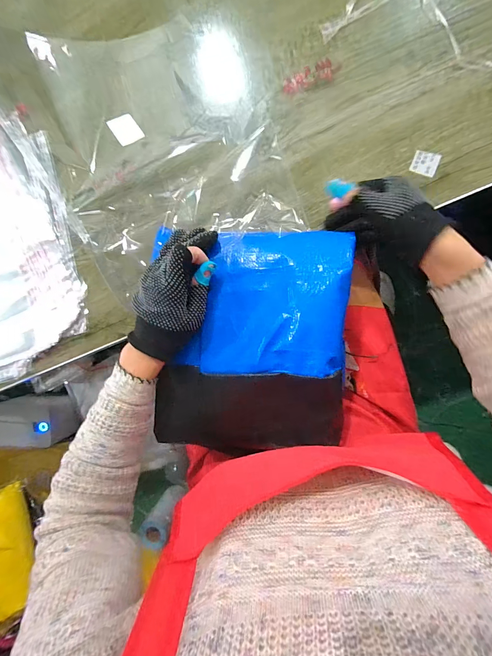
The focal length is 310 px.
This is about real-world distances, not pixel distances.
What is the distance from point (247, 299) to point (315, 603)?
10.28 inches

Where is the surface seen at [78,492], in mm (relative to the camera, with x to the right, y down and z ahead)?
(-167, 164, 308)

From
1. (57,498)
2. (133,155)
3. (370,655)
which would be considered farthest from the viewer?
(133,155)

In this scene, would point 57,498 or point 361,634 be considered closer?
point 361,634

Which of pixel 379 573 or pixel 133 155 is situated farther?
pixel 133 155

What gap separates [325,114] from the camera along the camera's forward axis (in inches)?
15.52

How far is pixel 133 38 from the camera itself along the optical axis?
0.426 m

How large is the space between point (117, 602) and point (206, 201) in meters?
0.411

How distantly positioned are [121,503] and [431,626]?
30.5cm

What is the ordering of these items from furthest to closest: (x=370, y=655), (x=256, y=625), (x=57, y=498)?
(x=57, y=498), (x=256, y=625), (x=370, y=655)

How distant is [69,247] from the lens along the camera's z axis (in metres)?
0.460

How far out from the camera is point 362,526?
0.214 metres

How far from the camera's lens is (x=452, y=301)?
311mm

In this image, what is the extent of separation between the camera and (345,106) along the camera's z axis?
0.390 meters

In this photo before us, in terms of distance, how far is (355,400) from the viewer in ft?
1.456

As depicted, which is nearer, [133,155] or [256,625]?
[256,625]

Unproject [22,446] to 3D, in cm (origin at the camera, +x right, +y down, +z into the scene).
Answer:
(-63.7, 33.7, 88.2)

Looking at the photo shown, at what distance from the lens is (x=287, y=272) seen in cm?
34.5

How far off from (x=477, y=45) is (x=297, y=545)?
565 millimetres

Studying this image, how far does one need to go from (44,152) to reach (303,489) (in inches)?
22.27

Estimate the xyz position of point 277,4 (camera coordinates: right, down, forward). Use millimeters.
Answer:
(41, -416, 398)

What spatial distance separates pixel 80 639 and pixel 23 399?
89.9 cm

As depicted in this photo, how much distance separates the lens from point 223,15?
41.1 centimetres
